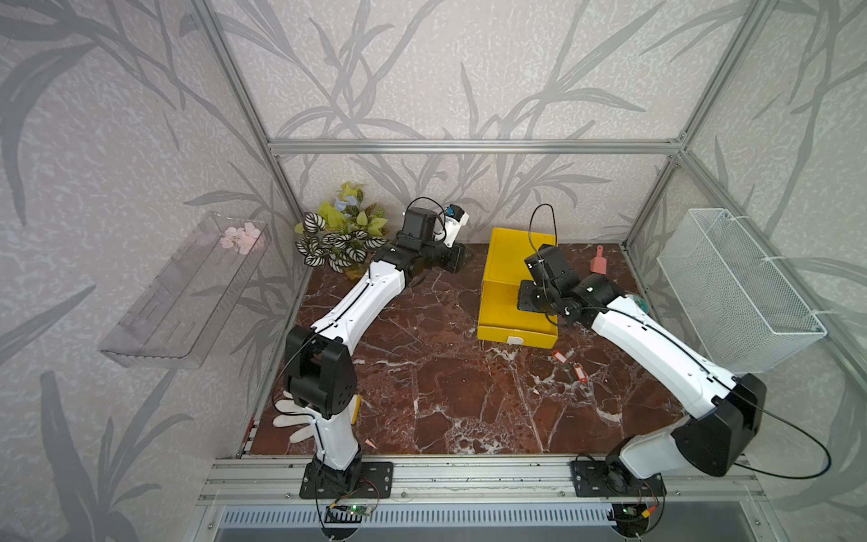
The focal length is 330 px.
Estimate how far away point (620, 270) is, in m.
1.153
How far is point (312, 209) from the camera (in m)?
1.145
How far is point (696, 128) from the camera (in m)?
0.905
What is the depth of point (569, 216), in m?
1.199
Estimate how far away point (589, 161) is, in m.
1.033
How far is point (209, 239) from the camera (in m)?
0.767
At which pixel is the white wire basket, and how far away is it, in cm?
(768, 324), 58.9 cm
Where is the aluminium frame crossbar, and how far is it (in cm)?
(277, 148), 95.2 cm
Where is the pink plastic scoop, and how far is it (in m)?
(598, 264), 1.151 m
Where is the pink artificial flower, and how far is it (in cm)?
(244, 239), 78.2 cm
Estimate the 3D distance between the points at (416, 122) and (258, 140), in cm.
44.0
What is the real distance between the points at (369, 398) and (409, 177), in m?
0.668
